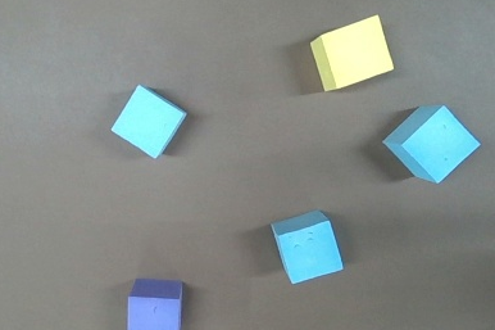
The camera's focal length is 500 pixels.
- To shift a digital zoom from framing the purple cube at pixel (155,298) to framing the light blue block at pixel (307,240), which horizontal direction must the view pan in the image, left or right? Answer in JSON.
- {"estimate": "right"}
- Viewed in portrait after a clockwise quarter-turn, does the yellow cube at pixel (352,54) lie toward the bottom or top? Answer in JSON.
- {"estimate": "bottom"}
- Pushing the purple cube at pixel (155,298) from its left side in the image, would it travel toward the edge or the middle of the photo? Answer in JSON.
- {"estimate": "the middle"}
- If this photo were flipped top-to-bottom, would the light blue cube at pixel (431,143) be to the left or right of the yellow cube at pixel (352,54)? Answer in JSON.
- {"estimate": "right"}
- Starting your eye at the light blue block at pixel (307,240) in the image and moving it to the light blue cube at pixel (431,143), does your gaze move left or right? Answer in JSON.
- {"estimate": "right"}
